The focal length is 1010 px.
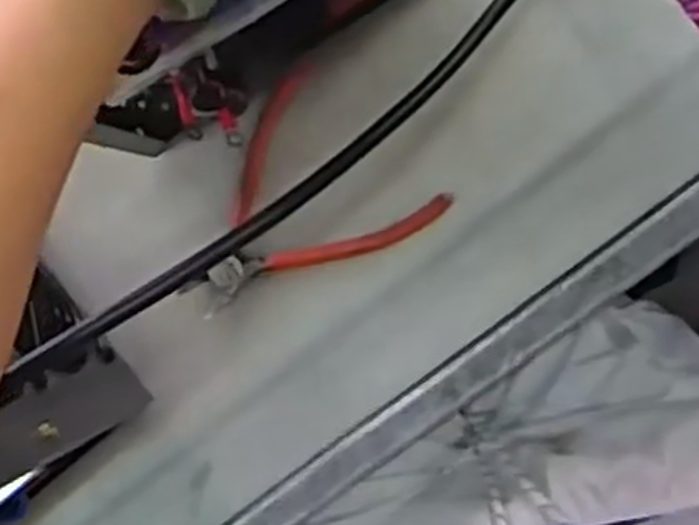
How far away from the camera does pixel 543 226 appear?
535 mm

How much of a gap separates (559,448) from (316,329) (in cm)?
15.8

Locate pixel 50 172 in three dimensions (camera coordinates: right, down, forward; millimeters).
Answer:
(-93, -28, 313)

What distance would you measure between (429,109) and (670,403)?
22.3 centimetres

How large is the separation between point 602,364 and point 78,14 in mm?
440

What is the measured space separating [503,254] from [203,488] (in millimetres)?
219

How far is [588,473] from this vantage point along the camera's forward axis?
546 millimetres

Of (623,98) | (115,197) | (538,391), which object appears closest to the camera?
(623,98)

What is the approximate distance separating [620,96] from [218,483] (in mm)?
310

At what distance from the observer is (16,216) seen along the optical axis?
11.99 inches

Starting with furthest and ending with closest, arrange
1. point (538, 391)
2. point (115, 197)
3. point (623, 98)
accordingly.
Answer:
1. point (538, 391)
2. point (115, 197)
3. point (623, 98)

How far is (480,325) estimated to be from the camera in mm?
541

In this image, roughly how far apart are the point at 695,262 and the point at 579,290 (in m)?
0.449

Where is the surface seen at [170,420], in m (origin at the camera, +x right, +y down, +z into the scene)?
(-0.101, 0.089, 0.568)

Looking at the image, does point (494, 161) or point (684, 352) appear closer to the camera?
point (494, 161)

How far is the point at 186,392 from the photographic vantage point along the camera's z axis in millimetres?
565

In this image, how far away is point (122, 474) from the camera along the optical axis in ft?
1.889

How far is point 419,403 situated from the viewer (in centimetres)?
54.6

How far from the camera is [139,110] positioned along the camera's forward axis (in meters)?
0.542

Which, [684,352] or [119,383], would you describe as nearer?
[119,383]

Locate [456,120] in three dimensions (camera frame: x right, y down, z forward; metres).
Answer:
(0.057, -0.076, 0.541)

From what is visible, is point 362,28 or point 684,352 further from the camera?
point 684,352

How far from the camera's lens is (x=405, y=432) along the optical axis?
0.549 metres
